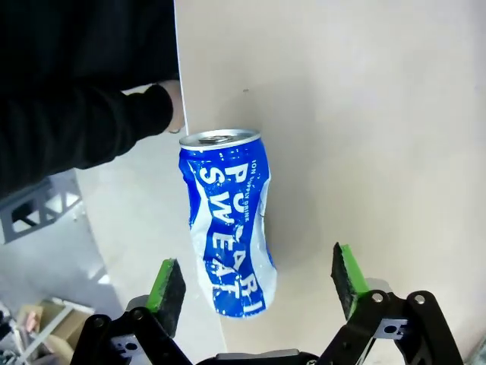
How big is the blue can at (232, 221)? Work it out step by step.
Physical size ≈ 13.2 cm
Opposite edges: (217, 130), (249, 316)
Size in pixels = √((249 − 217)² + (316 − 130)²) = 189 px
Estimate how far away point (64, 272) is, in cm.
161.5
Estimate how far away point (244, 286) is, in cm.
17.5
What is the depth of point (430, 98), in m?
0.155
